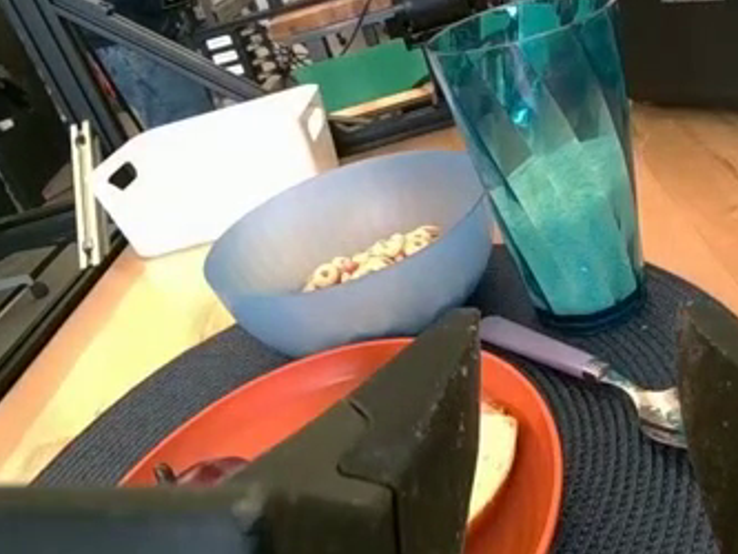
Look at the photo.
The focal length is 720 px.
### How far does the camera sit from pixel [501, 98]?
29.9 centimetres

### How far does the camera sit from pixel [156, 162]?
71.7 centimetres

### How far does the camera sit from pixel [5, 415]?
51.6 centimetres

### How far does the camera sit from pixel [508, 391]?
29.8 centimetres

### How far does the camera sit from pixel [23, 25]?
72.1 centimetres

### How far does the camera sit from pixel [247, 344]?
48.0 centimetres

